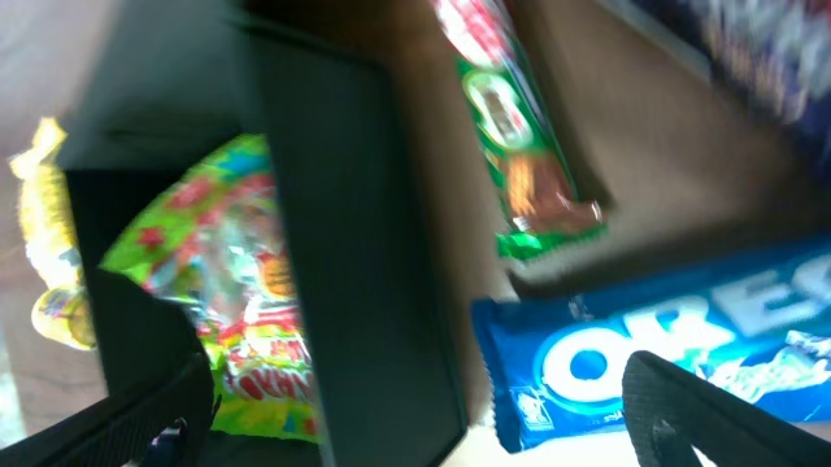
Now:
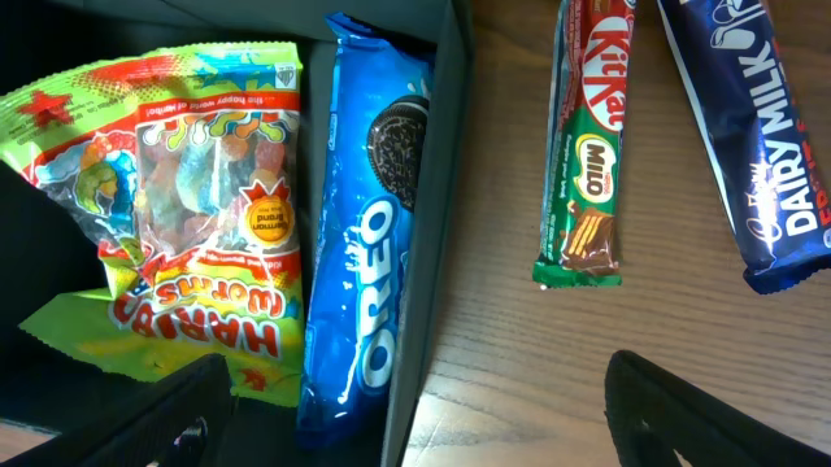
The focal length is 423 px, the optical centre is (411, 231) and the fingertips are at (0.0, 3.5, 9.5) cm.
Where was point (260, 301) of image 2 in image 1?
[295, 352]
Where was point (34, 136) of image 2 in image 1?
[147, 258]
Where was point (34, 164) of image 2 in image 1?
[147, 276]
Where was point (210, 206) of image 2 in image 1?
[247, 276]
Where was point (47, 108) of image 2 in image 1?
[150, 237]
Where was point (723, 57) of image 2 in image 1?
out of view
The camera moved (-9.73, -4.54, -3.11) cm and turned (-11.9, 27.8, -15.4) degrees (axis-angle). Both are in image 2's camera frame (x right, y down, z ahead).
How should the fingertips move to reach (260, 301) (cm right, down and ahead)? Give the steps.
Same point in image 1: (295, 352)
Lens distortion: small
Without the rotation = (295, 352) rotated by (11.9, -27.8, 15.4) degrees = (-1, 206)
Disparity in x = -1 - 260 = -261 px
Pixels from centre = -1 - 411 = -412 px
Depth = (focal length * move right - pixels from centre * move ahead) / disparity = (423 * (-9.73) - (-412) * (-3.11)) / (-261) = (-4115.79 - 1281.32) / (-261) = -5397.11 / (-261) = 20.7 cm
Right of the camera = (x - centre x) * depth / focal length = (260 - 411) * 20.7 / 423 = -7.4 cm
Down from the camera = (y - centre y) * depth / focal length = (301 - 231) * 20.7 / 423 = 3.4 cm
From the fingertips = (right, down, depth) - fingertips = (-7.4, 3.4, 20.7) - (0.0, 3.5, 9.5) = (-7.4, -0.1, 11.2) cm
Between the fingers? no
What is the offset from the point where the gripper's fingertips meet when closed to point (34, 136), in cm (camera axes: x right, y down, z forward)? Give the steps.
Same point in image 1: (147, 258)
Lens distortion: small
Without the rotation = (147, 258) rotated by (11.9, -27.8, 15.4) degrees = (-315, -11)
Disparity in x = -315 - 34 = -349 px
Pixels from centre = -315 - 411 = -726 px
Depth = (focal length * move right - pixels from centre * move ahead) / disparity = (423 * (-9.73) - (-726) * (-3.11)) / (-349) = (-4115.79 - 2257.86) / (-349) = -6373.65 / (-349) = 18.3 cm
Right of the camera ≈ -16.5 cm
Down from the camera ≈ -4.2 cm
From the fingertips = (right, down, depth) - fingertips = (-16.5, -4.2, 18.3) - (0.0, 3.5, 9.5) = (-16.5, -7.7, 8.8) cm
Between the fingers? no
